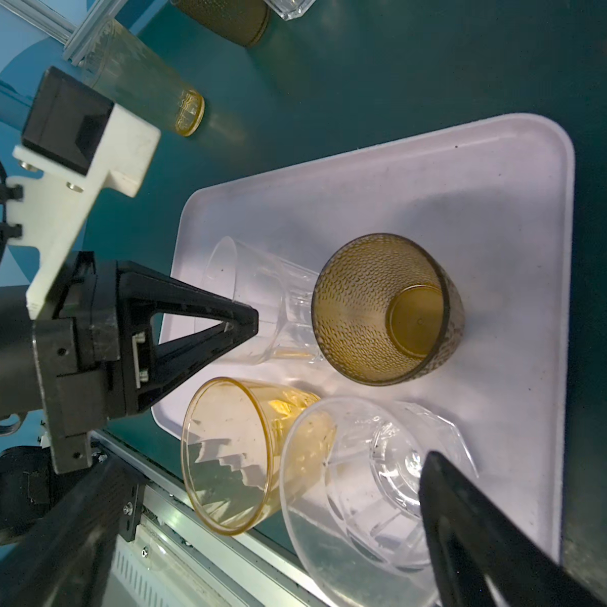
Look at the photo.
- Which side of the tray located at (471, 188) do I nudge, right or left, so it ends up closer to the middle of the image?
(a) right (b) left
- (a)
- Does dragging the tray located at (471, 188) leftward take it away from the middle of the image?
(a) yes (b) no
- (b)
